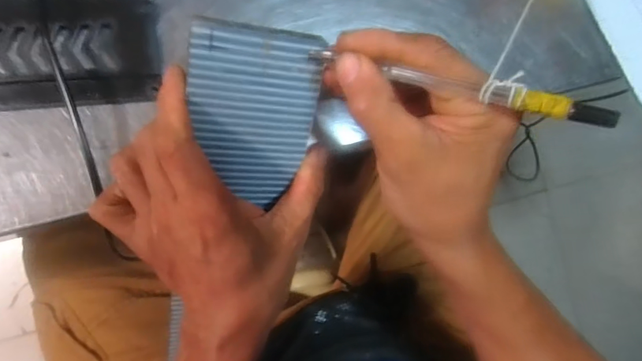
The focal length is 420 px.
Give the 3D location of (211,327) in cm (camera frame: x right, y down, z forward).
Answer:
(-6.5, 8.7, 24.9)

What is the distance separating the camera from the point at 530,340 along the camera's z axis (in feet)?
0.869

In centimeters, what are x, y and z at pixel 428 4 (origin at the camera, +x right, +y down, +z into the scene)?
(7.6, -12.5, 30.0)

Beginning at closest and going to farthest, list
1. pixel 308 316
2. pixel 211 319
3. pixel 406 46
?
pixel 406 46, pixel 211 319, pixel 308 316

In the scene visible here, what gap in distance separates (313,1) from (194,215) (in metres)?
0.168

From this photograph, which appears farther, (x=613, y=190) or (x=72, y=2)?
(x=613, y=190)

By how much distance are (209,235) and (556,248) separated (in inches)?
45.21

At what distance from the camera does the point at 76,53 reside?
0.837 feet

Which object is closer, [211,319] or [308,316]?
[211,319]

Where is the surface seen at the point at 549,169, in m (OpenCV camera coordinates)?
(0.574, -0.027, 1.061)

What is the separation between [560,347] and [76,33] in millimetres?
358

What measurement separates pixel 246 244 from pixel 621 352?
1330 millimetres

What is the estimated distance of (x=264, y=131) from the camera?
0.244 metres

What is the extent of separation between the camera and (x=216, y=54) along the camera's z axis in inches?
8.32

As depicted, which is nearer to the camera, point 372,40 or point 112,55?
point 372,40

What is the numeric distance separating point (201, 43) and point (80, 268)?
1.179ft

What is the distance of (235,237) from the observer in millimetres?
224

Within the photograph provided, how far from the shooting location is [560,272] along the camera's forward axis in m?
1.145

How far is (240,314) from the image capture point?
24.0cm

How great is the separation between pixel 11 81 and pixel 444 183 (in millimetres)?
257

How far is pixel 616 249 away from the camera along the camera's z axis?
3.623 feet

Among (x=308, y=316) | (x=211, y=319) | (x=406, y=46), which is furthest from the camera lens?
(x=308, y=316)

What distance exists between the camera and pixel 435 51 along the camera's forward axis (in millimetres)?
194
